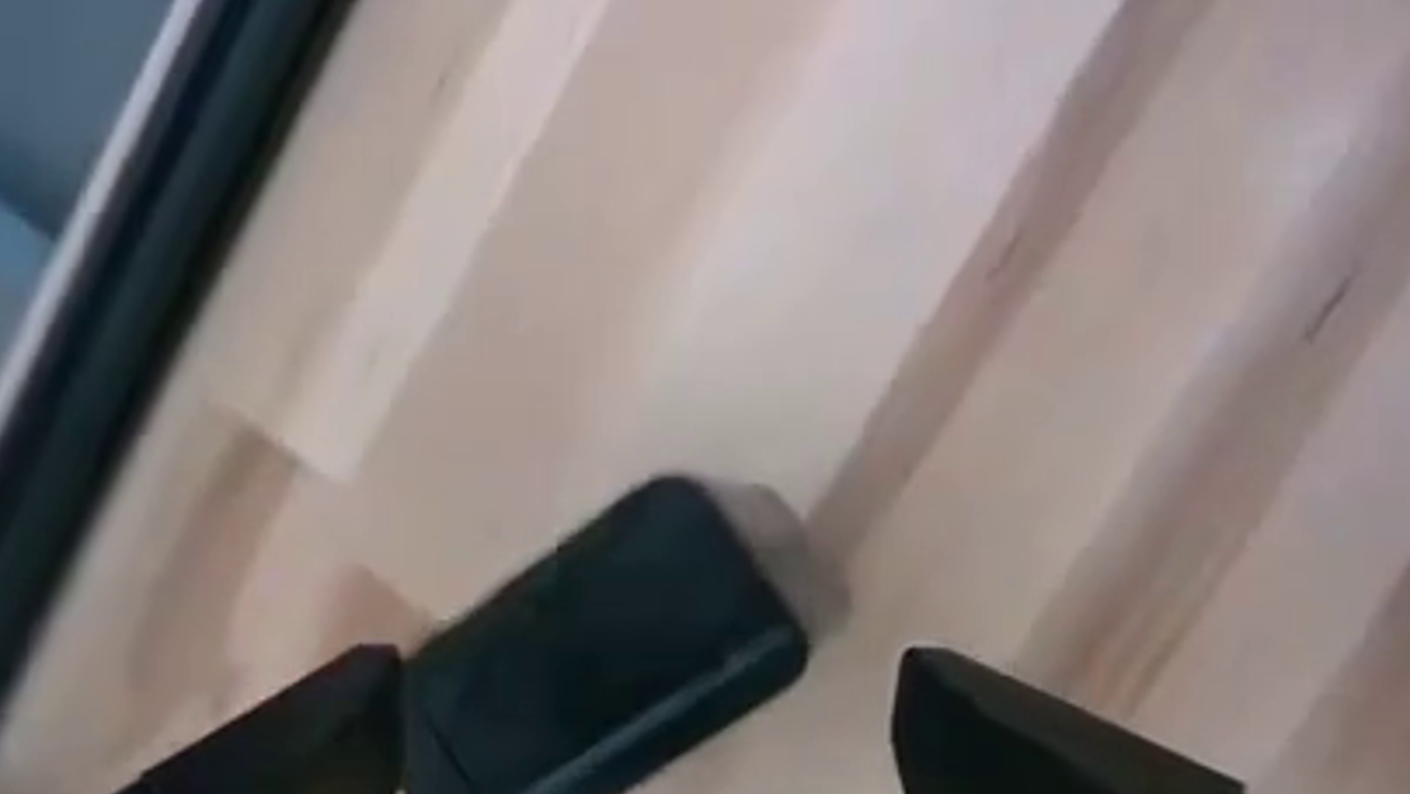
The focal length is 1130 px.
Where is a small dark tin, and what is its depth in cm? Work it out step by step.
Position in the image: (600, 677)
Edge pixels: (516, 579), (646, 773)
Size in pixels = √((646 - 516)² + (773 - 579)²) = 234 px
True size ≈ 3.0 cm
Distance = focal length · true size / size in pixels = 1130 · 3.0 / 234 = 14.5 cm
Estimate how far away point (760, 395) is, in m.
0.215
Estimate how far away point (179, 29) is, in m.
0.238
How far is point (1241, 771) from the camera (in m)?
0.189
